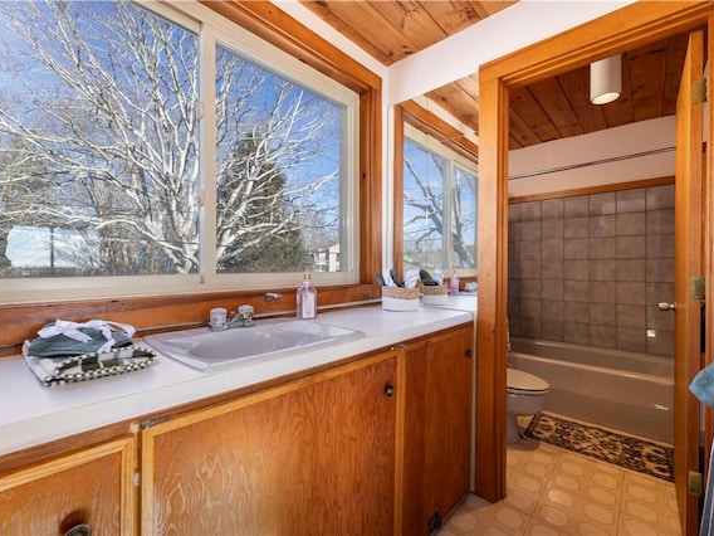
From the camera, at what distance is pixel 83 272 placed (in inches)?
41.8

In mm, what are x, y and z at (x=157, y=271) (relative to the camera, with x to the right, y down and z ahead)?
(-709, 11, 1207)

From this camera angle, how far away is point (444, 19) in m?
1.52

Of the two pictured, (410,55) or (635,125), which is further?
(635,125)

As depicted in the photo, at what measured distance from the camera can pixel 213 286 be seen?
1306mm

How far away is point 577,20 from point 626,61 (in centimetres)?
92

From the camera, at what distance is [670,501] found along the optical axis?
1.44 meters

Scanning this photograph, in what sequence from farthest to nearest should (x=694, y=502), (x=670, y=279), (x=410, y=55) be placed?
(x=670, y=279) → (x=410, y=55) → (x=694, y=502)

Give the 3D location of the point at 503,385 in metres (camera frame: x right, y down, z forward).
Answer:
(0.70, 0.56, 1.51)

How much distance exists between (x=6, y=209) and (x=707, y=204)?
2155 millimetres

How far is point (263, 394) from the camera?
2.54 feet

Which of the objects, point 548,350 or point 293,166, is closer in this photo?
point 293,166

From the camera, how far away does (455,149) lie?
2.02 meters

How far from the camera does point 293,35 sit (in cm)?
145

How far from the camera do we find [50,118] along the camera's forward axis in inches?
40.0

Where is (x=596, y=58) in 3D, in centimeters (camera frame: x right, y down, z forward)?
(96, -84, 126)

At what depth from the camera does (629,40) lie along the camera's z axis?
3.80 feet

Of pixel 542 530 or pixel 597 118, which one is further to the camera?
pixel 597 118

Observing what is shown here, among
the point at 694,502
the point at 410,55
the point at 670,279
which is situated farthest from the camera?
the point at 670,279

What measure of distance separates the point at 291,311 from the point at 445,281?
1110 mm

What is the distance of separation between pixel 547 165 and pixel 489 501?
2.74 m

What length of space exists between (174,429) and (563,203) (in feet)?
10.7

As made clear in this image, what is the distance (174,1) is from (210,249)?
89 centimetres
